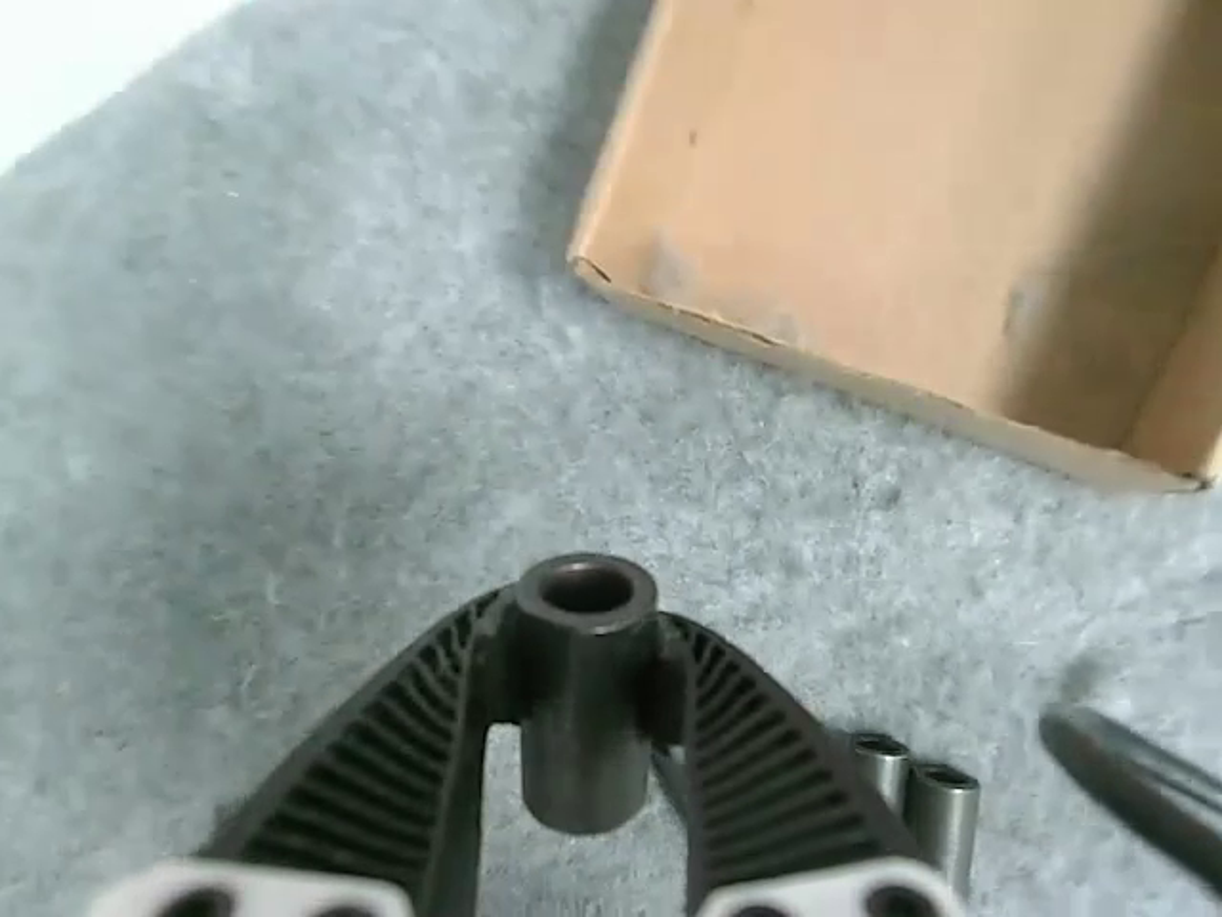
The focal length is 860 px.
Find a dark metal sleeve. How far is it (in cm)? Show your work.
Pixel: (596, 797)
Edges: (585, 554), (585, 833)
Apparent size = 833 − 554 = 279 px
Actual size ≈ 4.0 cm
Depth = focal length × actual size / apparent size = 860 × 4.0 / 279 = 12.3 cm
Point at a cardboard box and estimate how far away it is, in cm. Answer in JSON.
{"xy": [944, 209], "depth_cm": 23.6}
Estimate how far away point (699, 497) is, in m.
0.250
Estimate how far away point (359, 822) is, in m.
0.082
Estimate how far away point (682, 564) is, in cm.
25.1
